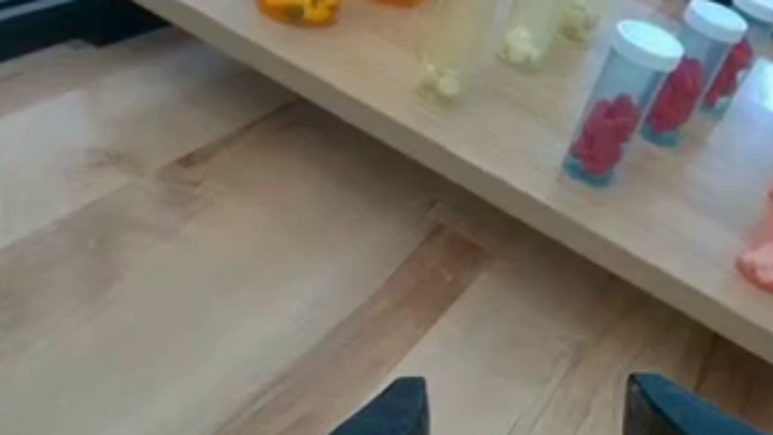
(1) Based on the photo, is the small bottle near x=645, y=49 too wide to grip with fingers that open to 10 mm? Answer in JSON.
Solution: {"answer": true}
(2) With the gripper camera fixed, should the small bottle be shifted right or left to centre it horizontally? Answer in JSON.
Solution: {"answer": "left"}
